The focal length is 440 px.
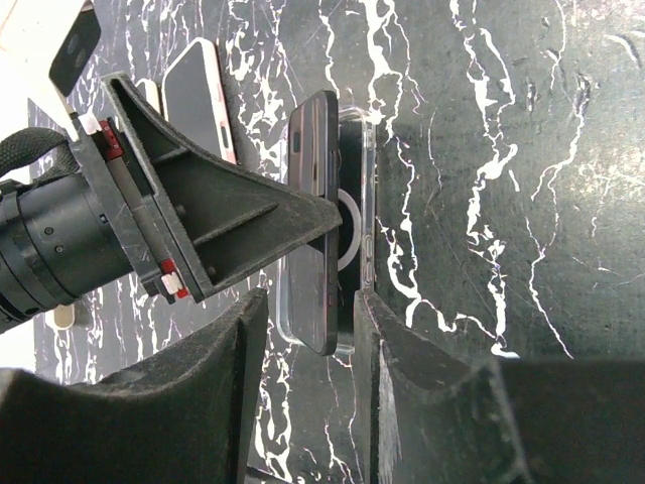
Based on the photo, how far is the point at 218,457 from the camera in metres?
0.088

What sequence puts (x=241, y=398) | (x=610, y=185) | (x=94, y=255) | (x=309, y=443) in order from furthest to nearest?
(x=309, y=443) → (x=94, y=255) → (x=610, y=185) → (x=241, y=398)

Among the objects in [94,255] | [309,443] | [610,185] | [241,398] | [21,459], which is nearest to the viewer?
[21,459]

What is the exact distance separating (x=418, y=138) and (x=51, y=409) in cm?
23.1

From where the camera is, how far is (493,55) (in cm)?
21.6

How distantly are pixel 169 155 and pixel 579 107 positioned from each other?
0.593 feet

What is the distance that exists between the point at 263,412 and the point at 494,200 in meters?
0.232

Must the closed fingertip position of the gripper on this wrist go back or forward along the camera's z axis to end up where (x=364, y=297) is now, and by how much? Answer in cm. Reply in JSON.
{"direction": "back", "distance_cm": 1.9}

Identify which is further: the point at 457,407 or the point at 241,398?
the point at 241,398

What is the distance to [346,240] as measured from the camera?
25.8 centimetres

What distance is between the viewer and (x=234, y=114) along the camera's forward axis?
14.11 inches

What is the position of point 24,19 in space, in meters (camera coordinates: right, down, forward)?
(-0.133, -0.099, 0.197)

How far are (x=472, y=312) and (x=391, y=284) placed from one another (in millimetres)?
51

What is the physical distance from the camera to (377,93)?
264mm

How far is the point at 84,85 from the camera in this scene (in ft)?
1.875

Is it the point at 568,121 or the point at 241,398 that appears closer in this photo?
the point at 241,398

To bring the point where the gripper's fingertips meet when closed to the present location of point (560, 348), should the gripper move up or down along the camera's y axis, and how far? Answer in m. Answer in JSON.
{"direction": "down", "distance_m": 0.029}

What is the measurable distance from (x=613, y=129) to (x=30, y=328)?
33.99 inches

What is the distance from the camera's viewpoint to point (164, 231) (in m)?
0.182

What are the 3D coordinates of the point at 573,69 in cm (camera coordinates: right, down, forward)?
(11.2, -7.7, 19.2)

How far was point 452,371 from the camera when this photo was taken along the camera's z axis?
0.076m

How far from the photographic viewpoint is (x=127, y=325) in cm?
48.7

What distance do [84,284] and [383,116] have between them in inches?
7.29

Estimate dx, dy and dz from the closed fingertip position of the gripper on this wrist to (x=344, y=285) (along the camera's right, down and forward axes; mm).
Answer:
(18, 7, 111)

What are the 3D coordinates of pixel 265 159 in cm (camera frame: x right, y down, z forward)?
(-4.3, -6.2, 33.2)

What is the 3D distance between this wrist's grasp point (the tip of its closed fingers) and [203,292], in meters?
0.058

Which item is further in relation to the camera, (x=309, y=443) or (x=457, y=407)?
(x=309, y=443)
